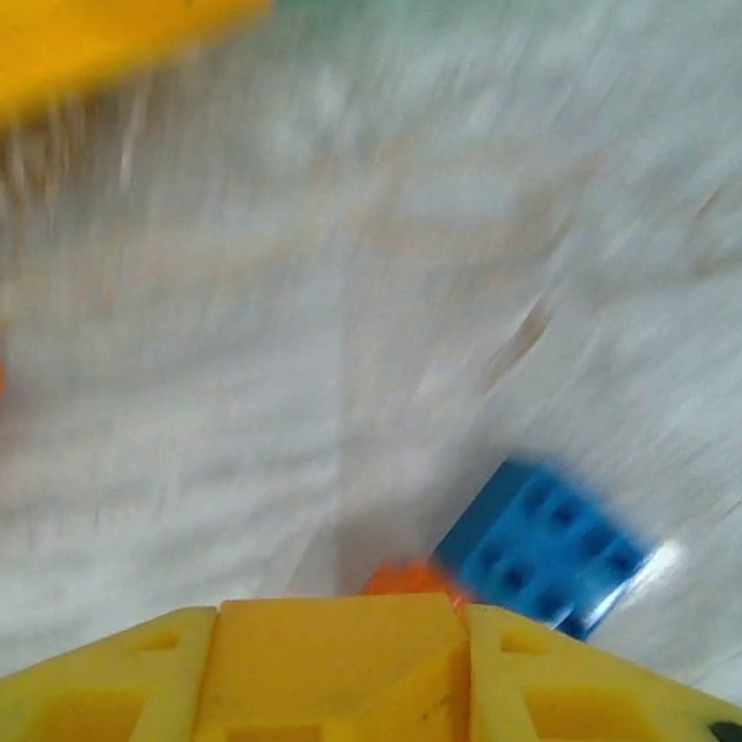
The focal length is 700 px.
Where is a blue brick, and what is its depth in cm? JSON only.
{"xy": [539, 548], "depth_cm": 14.1}
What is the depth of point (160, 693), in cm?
6.8
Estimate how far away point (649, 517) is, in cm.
16.5
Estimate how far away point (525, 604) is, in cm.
14.0
